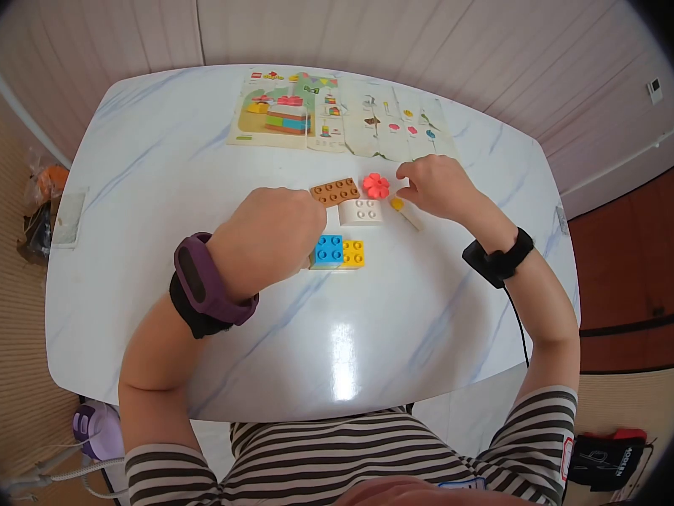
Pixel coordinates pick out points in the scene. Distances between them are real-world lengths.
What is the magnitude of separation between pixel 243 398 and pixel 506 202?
57.8 centimetres

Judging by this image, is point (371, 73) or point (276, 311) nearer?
point (276, 311)

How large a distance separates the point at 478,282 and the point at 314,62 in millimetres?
515

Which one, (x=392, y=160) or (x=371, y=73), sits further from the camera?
(x=371, y=73)

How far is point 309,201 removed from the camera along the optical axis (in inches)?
7.88

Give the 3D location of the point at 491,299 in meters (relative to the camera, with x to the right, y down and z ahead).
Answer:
(0.267, 0.078, 0.385)

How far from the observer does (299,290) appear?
31.7 cm

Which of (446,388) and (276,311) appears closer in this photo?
(276,311)

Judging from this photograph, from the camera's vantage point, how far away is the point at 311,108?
0.387 meters

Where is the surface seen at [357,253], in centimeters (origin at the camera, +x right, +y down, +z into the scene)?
(2.4, 0.1, 31.3)

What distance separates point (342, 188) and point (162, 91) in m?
0.389

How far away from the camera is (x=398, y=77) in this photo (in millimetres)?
472

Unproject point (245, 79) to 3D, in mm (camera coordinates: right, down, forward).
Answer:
(-159, -314, 371)

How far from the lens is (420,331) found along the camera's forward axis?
34.2 centimetres

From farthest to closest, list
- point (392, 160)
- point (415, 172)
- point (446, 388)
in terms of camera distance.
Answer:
point (392, 160) → point (446, 388) → point (415, 172)

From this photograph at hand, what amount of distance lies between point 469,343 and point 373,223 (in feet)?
0.809

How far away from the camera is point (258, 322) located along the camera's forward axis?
29.6 cm

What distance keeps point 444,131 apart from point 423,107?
6.8 cm

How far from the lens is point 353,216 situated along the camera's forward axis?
1.115 feet

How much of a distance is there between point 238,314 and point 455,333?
0.328 m

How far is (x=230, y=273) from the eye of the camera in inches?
6.22

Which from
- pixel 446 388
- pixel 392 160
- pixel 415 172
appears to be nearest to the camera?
pixel 415 172

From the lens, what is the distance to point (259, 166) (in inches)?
13.46
